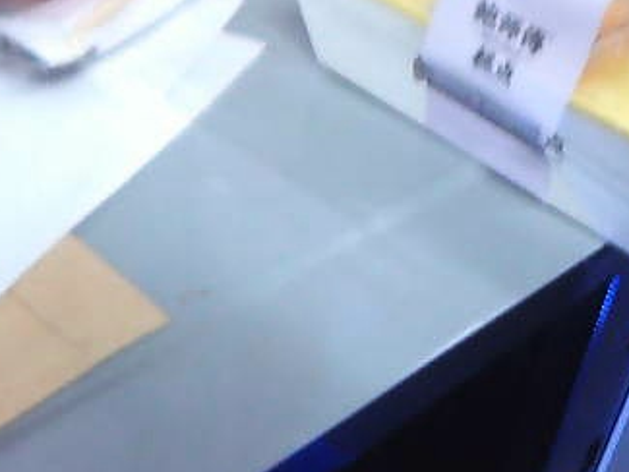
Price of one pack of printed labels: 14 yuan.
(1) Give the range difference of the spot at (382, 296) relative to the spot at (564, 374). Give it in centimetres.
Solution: Around -8.2 cm, I think.
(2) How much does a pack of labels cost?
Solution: 14 yuan
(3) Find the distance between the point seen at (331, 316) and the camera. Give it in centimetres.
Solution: The point seen at (331, 316) sits about 18.6 cm away.
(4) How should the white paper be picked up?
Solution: Grip it gently by an edge so it doesn't crease or tear.
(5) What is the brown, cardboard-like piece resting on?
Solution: A grey surface
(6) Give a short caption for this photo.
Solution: Blurry grey tabletop with papers and a printed label
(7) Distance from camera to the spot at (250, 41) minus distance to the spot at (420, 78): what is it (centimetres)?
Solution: Roughly 4.3 cm farther from the camera.
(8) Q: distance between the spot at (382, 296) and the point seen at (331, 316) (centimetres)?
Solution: I get 1.2 cm.
